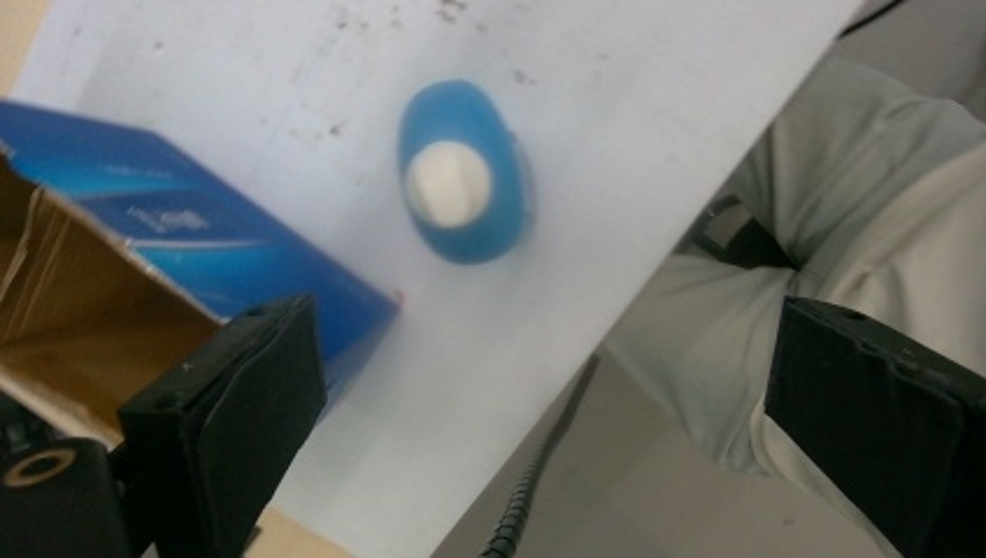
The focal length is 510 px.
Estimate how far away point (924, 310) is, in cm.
38.4
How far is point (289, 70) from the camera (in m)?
0.38
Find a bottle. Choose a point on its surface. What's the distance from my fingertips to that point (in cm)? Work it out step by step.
Where the fingertips would meet: at (536, 312), depth: about 11.4 cm
Bottle: at (466, 175), depth: about 18.6 cm
Ahead = object depth - fingertip depth = 18.6 - 11.4 = 7.2 cm
Right of the fingertips: about -2.0 cm
Down from the fingertips: about -4.6 cm
Straight-line distance = sqrt(ahead^2 + right^2 + down^2) = sqrt(7.2^2 + (-2.0)^2 + (-4.6)^2) = 8.8 cm
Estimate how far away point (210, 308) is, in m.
0.24
